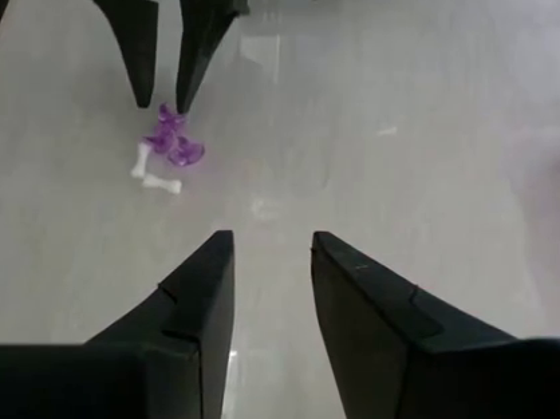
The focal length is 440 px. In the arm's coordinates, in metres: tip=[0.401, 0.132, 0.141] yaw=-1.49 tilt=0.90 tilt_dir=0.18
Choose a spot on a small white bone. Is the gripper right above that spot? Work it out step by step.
Small white bone: pixel (153, 182)
Going straight down, the gripper lands at: (294, 352)
Error right in the picture ~ -0.084 m
Error up in the picture ~ 0.103 m
Picture right, in the arm's axes = (cos(yaw), sin(yaw)) = (cos(-1.49), sin(-1.49)) = (0.081, -0.997)
Picture up, in the arm's axes = (-sin(yaw), cos(yaw)) = (0.997, 0.081)
Move = error right * picture right + error up * picture up = -0.084 * (0.081, -0.997) + 0.103 * (0.997, 0.081) = (0.096, 0.092) m
Target = tip + move = (0.401, 0.132) + (0.096, 0.092) = (0.497, 0.224) m
Distance to move = sqrt(0.096**2 + 0.092**2) = 0.133 m
Lined up (within 0.02 m)? 0.133 >= 0.02, so no
